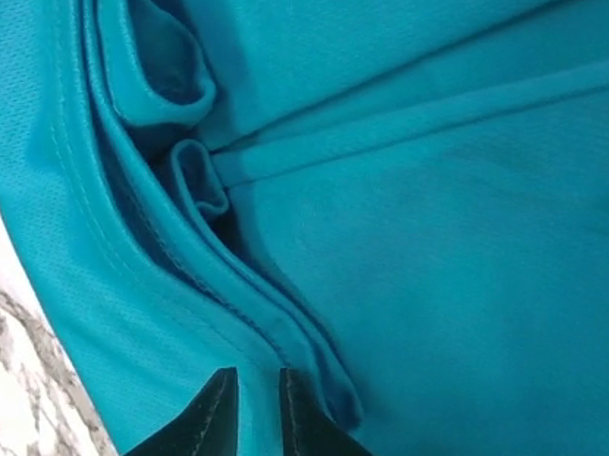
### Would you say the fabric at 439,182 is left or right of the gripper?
Right.

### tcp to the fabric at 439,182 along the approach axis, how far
2.3 centimetres.

